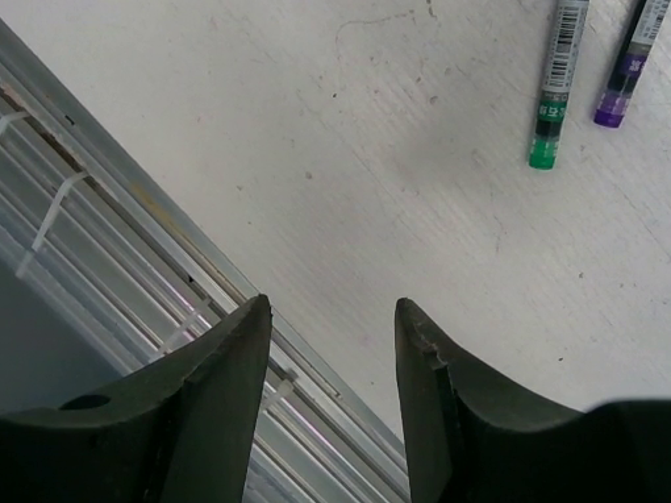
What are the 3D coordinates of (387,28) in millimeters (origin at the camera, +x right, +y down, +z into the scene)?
(20, -87, 199)

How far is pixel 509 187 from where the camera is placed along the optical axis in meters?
0.208

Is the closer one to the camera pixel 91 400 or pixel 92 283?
pixel 91 400

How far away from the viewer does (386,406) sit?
0.279 m

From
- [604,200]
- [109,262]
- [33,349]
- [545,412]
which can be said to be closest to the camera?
[545,412]

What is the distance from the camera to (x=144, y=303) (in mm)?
315

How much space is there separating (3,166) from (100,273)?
0.083 m

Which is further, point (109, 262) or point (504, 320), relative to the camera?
point (109, 262)

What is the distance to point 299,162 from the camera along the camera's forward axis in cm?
23.6

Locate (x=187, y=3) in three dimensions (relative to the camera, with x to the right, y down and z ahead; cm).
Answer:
(-6.4, -10.7, 22.3)

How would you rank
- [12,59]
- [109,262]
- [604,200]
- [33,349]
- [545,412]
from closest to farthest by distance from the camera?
[545,412] < [604,200] < [12,59] < [109,262] < [33,349]

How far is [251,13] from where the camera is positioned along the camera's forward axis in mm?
215

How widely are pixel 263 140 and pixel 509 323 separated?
0.141 m

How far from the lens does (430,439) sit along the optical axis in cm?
8.4

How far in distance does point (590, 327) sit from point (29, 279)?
32.9 cm

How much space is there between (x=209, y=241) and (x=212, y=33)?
103mm

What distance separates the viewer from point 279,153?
0.238m

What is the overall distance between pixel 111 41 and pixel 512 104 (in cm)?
18.4

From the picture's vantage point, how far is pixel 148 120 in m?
0.255

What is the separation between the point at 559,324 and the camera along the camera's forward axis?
0.225 m

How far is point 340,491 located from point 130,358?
15.9 centimetres

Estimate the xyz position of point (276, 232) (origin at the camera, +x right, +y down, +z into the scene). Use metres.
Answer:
(-0.029, -0.009, 0.256)

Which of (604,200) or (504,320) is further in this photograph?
(504,320)
